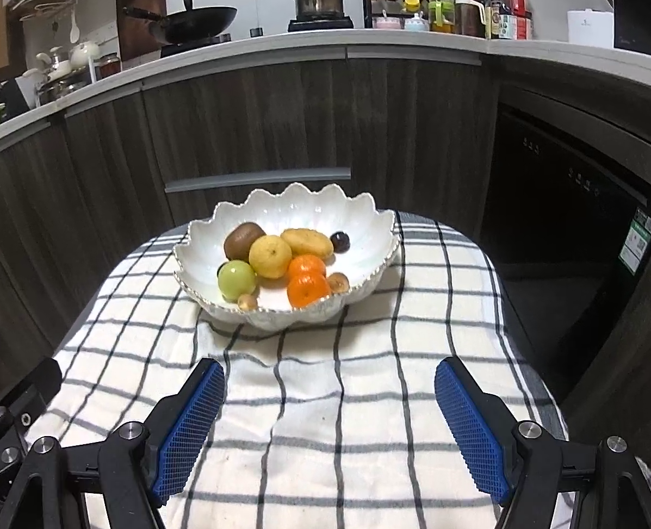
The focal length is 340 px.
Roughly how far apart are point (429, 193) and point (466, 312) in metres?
0.648

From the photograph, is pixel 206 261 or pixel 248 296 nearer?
pixel 248 296

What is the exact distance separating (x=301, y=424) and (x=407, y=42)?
83.4 centimetres

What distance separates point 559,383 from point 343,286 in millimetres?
511

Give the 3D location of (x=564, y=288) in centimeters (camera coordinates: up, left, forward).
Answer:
(-4.4, -46.2, 52.6)

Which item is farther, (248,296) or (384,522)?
(248,296)

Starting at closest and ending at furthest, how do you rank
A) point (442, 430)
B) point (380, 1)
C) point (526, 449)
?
point (526, 449) < point (442, 430) < point (380, 1)

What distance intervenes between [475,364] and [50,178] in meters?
1.247

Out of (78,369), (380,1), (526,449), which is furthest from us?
(380,1)

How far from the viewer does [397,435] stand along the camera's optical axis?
25.7 centimetres

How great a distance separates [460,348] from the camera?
329 mm

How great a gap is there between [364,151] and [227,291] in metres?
0.644

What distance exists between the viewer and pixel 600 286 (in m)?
0.406

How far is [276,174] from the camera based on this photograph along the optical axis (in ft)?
3.083

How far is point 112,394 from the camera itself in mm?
295

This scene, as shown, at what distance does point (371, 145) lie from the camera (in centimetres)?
87.4

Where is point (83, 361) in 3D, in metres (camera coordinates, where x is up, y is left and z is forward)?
(-0.121, 0.306, 0.329)

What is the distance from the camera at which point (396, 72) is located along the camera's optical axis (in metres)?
0.748

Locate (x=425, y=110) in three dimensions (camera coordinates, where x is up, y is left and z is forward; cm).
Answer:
(41.3, -26.6, 80.1)

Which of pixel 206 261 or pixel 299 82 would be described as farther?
pixel 299 82

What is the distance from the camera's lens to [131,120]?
32.74 inches

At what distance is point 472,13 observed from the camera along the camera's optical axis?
2.641ft

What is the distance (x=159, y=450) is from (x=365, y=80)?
884 millimetres
